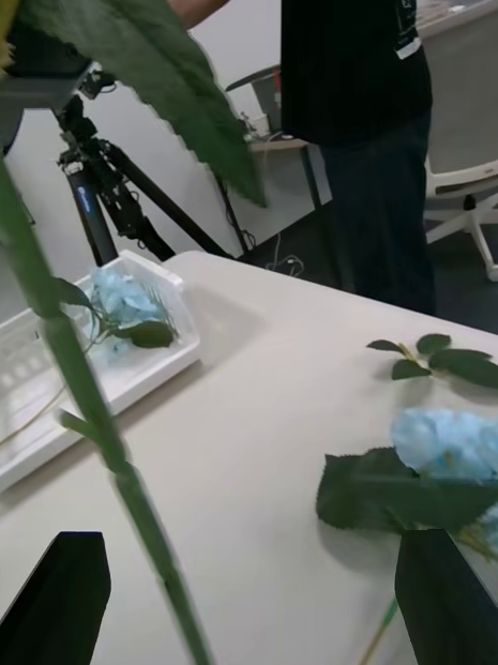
<question>Point (410, 434) is how far from the camera?
(a) 0.137 metres
(b) 0.297 metres</question>
<answer>b</answer>
<question>Give me the range from the camera to point (105, 110).
(a) 3.127 metres
(b) 1.899 metres</question>
<answer>b</answer>
<question>Which one is farther, camera-wise: point (207, 157) or the blue flower near (120, 300)?
(a) point (207, 157)
(b) the blue flower near (120, 300)</question>
<answer>b</answer>
<question>Estimate the true distance between point (377, 338) and the blue flower near (120, 300).
(a) 0.220 metres
(b) 0.636 metres
(c) 0.374 metres</question>
<answer>c</answer>
<question>Point (122, 640) and point (254, 334): distance?
(a) 0.382 metres
(b) 0.228 metres
(c) 0.642 metres
(d) 1.079 metres</question>
<answer>a</answer>
<question>As seen in the photo, which lies farther from the camera: point (254, 334) or point (377, 338)?
(a) point (377, 338)
(b) point (254, 334)</question>
<answer>b</answer>
<question>For this photo, is point (200, 382) or point (122, 640) closer to the camera?
(a) point (122, 640)
(b) point (200, 382)</question>
<answer>a</answer>
